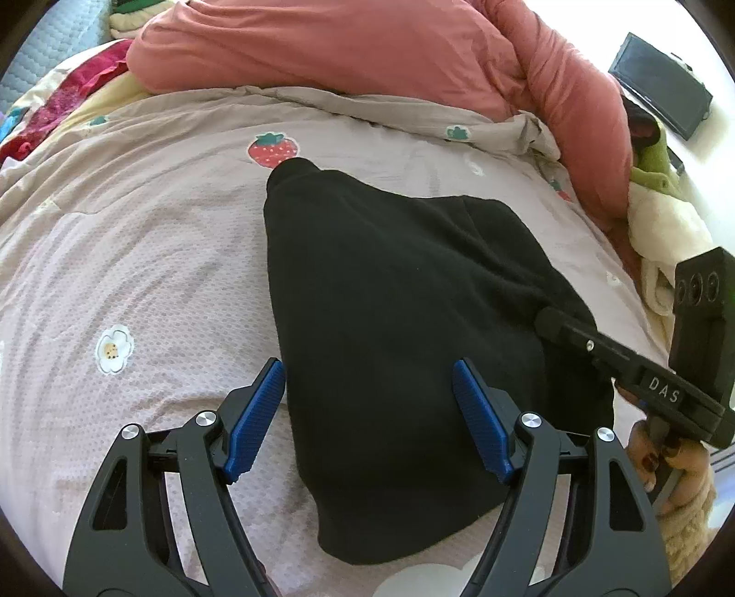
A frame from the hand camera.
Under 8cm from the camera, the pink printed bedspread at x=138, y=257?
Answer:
No
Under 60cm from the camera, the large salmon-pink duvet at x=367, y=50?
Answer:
Yes
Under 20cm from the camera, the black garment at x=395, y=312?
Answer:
Yes
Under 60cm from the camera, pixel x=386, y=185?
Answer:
Yes
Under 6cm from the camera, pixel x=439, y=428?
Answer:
No
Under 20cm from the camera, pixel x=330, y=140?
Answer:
No
